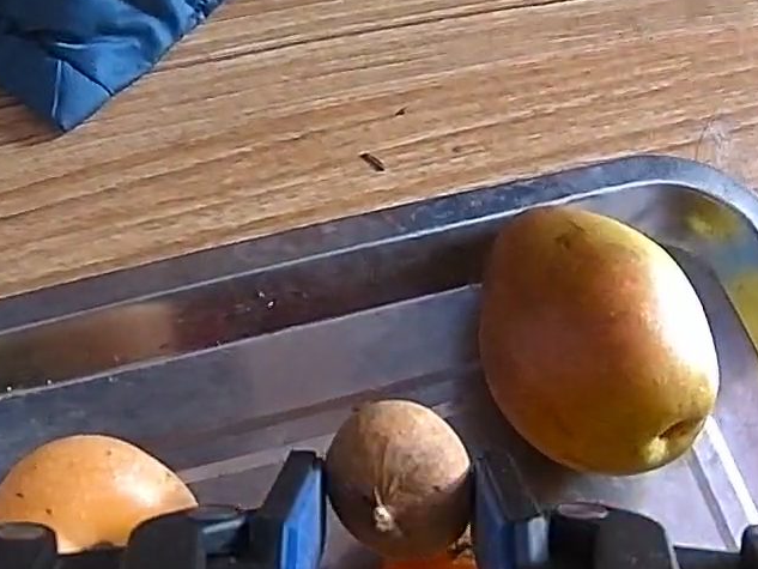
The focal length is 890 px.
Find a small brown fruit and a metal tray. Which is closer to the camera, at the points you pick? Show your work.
Small brown fruit: pixel (399, 486), depth: about 13.6 cm
Metal tray: pixel (232, 357), depth: about 22.2 cm
Depths: 13.6 < 22.2
Closer: small brown fruit
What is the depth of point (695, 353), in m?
0.18
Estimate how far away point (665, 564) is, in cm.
8.6
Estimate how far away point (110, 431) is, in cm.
20.9
